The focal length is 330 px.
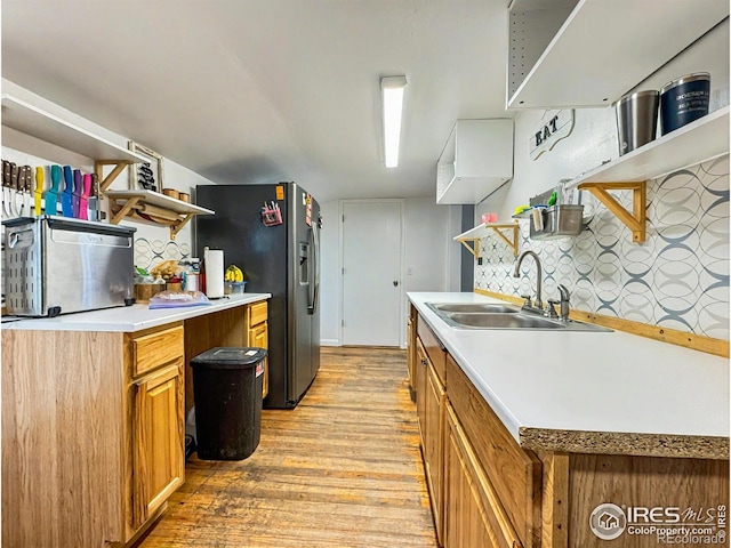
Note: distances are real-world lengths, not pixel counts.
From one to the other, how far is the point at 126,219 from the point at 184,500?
1.70m

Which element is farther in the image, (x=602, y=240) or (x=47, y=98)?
(x=47, y=98)

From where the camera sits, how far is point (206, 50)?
57.7 inches

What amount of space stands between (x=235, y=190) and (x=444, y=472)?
244 cm

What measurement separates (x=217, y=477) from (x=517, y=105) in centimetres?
230

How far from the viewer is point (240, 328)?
236 cm

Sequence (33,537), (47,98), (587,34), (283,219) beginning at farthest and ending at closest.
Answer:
(283,219) → (47,98) → (33,537) → (587,34)

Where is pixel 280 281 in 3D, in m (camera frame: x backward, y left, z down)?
(-2.69, 0.69, 0.06)

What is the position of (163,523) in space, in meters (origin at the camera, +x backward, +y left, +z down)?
(-1.44, 0.88, 1.09)

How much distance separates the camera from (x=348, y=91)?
1865 mm

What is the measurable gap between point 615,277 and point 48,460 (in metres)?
2.25

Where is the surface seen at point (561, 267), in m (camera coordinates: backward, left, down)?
(-1.69, -1.01, -0.03)

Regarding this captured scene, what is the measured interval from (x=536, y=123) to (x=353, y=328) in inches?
135

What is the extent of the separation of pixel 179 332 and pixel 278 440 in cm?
107

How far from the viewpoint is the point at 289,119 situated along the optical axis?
219 centimetres

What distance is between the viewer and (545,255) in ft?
6.17

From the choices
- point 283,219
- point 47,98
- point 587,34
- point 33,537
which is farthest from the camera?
point 283,219

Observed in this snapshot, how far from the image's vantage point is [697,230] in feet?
3.10

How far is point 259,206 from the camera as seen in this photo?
2.64 metres

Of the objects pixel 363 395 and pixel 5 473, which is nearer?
pixel 5 473

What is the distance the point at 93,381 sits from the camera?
1.21 metres

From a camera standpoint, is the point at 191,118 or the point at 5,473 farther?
the point at 191,118

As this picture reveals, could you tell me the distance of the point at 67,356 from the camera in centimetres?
122
